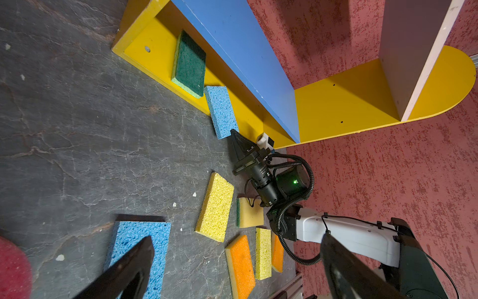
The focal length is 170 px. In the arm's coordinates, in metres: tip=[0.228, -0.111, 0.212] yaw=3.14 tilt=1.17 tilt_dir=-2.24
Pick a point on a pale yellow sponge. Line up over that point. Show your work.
Pale yellow sponge: pixel (211, 225)
Spot straight below the gripper: (94, 229)
Gap right in the image ≈ 0.190 m
Gap up in the image ≈ -0.006 m, ignoring height (the point only appears above the landing spot because of the viewpoint)
Image right, in the arm's axes = (cos(yaw), sin(yaw)) = (cos(3.14), sin(3.14)) = (-1.000, 0.002)
Image up, in the arm's axes = (-sin(yaw), cos(yaw)) = (-0.002, -1.000)
Move = gap right · image right + gap up · image up = 0.190 · (-1.000, 0.002) + (-0.006) · (-0.002, -1.000) = (-0.190, 0.006) m
Target = tip + move = (0.228, -0.111) + (-0.190, 0.006) = (0.038, -0.105) m
Length of the move = √((-0.190)² + 0.006²) = 0.190 m
Lined up to begin with (within 0.02 m)? 0.190 ≥ 0.02, so no
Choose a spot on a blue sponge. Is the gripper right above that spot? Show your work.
Blue sponge: pixel (219, 105)
Spot straight below the gripper: (94, 229)
Gap right in the image ≈ 0.188 m
Gap up in the image ≈ 0.251 m
Image right, in the arm's axes = (cos(yaw), sin(yaw)) = (cos(3.14), sin(3.14)) = (-1.000, 0.002)
Image up, in the arm's axes = (-sin(yaw), cos(yaw)) = (-0.002, -1.000)
Move = gap right · image right + gap up · image up = 0.188 · (-1.000, 0.002) + 0.251 · (-0.002, -1.000) = (-0.189, -0.251) m
Target = tip + move = (0.228, -0.111) + (-0.189, -0.251) = (0.039, -0.362) m
Length of the move = √((-0.189)² + (-0.251)²) = 0.314 m
Lined up (within 0.02 m)? 0.314 ≥ 0.02, so no
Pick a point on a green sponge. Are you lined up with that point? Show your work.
Green sponge: pixel (190, 55)
Spot straight below the gripper: (94, 229)
Gap right in the image ≈ 0.084 m
Gap up in the image ≈ 0.309 m
Image right, in the arm's axes = (cos(yaw), sin(yaw)) = (cos(3.14), sin(3.14)) = (-1.000, 0.002)
Image up, in the arm's axes = (-sin(yaw), cos(yaw)) = (-0.002, -1.000)
Move = gap right · image right + gap up · image up = 0.084 · (-1.000, 0.002) + 0.309 · (-0.002, -1.000) = (-0.085, -0.309) m
Target = tip + move = (0.228, -0.111) + (-0.085, -0.309) = (0.143, -0.420) m
Length of the move = √((-0.085)² + (-0.309)²) = 0.320 m
Lined up (within 0.02 m)? 0.320 ≥ 0.02, so no
